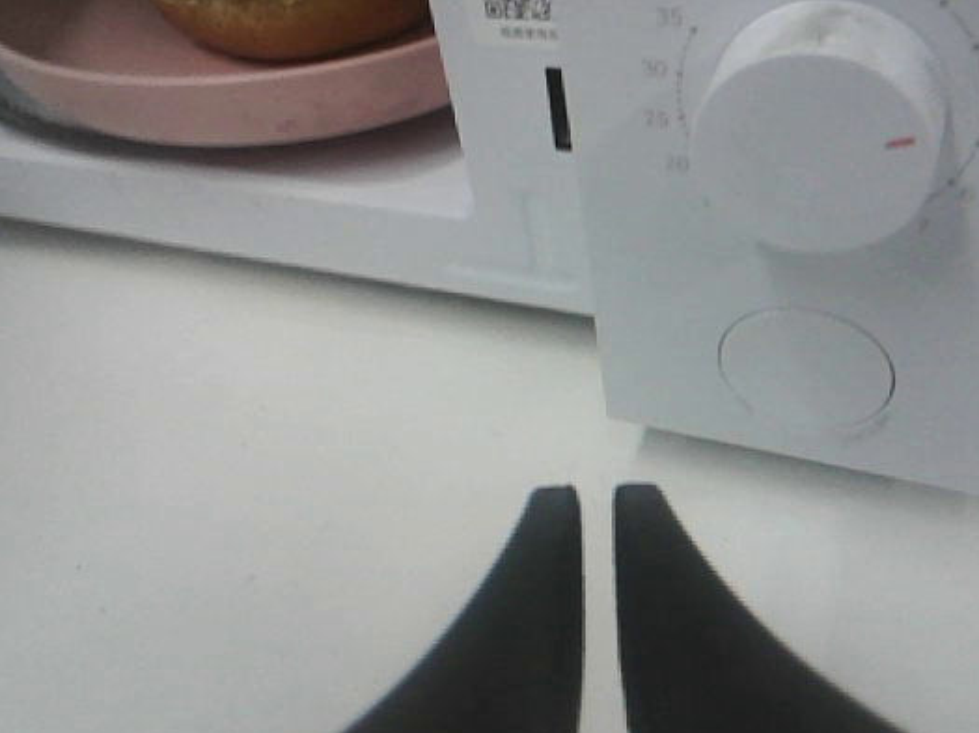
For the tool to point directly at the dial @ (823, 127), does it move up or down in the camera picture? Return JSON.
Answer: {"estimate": "up"}
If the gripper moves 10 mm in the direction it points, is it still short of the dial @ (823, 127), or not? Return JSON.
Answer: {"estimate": true}
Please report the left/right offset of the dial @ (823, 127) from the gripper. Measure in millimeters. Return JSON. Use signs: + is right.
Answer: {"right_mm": 35}
